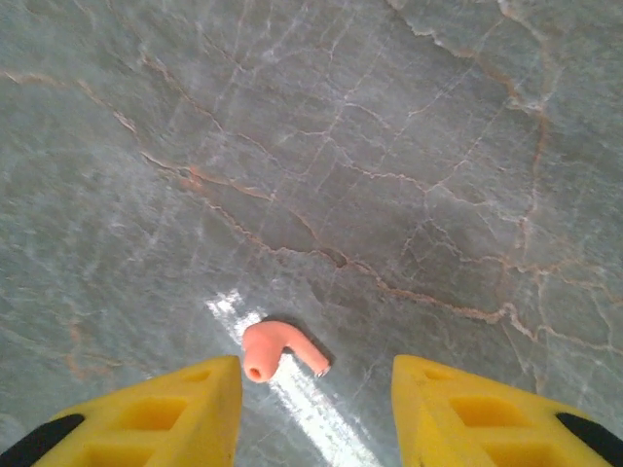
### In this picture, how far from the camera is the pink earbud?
Its depth is about 131mm.

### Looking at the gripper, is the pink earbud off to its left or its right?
Left for the pink earbud.

